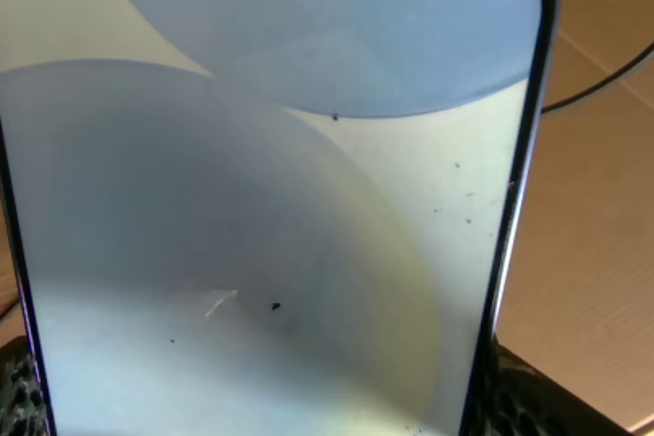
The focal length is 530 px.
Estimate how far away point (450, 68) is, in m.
0.066
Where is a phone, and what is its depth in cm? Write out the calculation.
Position in the image: (263, 89)
Opposite edges: (1, 198), (518, 204)
Apparent size = √((518 − 1)² + (204 − 198)²) = 517 px
Real size ≈ 7.2 cm
Distance = focal length × real size / apparent size = 530 × 7.2 / 517 = 7.4 cm
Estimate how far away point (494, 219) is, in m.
0.073
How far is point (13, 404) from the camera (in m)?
0.079
